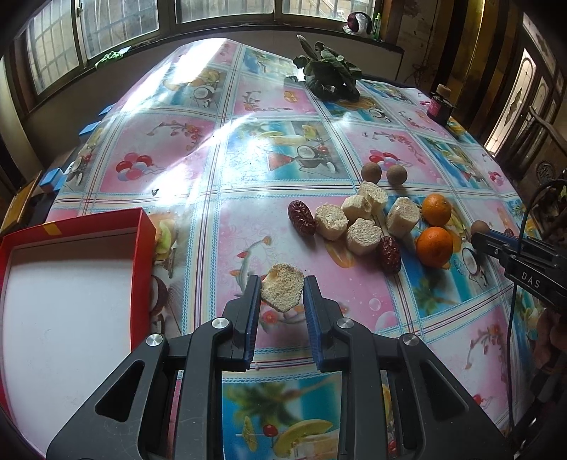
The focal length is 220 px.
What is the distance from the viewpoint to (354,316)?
13.7cm

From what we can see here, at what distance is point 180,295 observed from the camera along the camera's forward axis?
13.9 cm

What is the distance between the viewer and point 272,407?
10.1 cm

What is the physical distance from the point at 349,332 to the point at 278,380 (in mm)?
71

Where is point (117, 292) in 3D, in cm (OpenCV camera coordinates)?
(-12.4, 4.6, 12.7)

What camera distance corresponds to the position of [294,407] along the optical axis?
3.98 inches

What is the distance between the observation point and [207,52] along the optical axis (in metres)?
0.311

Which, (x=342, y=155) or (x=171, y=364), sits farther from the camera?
(x=342, y=155)

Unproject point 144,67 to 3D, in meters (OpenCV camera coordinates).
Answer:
(-0.745, -0.896, 0.762)

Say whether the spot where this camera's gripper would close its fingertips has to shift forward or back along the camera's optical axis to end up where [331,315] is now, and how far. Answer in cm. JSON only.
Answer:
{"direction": "back", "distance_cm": 4.4}

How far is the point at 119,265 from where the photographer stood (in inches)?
5.46

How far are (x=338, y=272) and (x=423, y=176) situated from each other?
0.185m

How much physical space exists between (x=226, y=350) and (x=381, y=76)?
1.569 meters

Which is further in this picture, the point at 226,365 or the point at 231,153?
the point at 231,153

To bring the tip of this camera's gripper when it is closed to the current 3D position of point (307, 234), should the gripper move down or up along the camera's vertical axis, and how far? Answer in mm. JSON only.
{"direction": "up", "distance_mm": 32}

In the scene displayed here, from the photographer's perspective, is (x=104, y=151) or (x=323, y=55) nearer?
(x=104, y=151)

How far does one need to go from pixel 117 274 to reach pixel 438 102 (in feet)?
1.994

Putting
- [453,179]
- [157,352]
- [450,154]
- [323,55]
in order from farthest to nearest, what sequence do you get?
[323,55], [450,154], [453,179], [157,352]

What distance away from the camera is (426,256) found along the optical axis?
147 mm

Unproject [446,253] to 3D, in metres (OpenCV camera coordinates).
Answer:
(0.133, 0.018, 0.138)

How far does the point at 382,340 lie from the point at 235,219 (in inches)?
5.58

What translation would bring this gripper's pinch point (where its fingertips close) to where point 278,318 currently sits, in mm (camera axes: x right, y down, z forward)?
(-2, 22, 4)

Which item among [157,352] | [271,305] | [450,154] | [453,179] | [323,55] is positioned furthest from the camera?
[323,55]

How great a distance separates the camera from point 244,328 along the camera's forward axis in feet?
0.252

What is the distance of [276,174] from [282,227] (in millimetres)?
62

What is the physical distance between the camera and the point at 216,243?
164 mm

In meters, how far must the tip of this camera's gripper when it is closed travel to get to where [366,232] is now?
0.076
